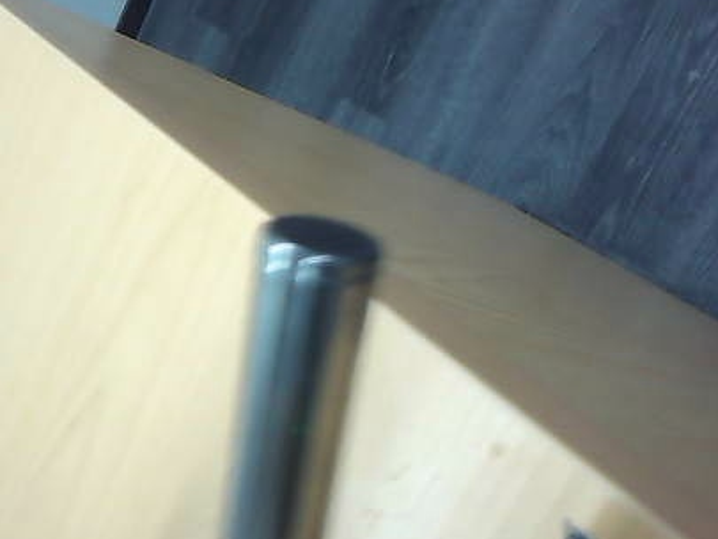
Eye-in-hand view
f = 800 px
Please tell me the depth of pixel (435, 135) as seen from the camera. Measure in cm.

Depth: 117.1 centimeters.

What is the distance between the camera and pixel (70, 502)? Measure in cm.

I'd estimate 29.1 centimeters.

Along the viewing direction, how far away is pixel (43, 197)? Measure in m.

I'd say 0.348 meters.

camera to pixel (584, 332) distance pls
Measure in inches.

I'd say 13.5 inches.

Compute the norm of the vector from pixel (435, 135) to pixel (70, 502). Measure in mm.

That's roughly 948 millimeters.

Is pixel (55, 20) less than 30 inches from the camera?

yes

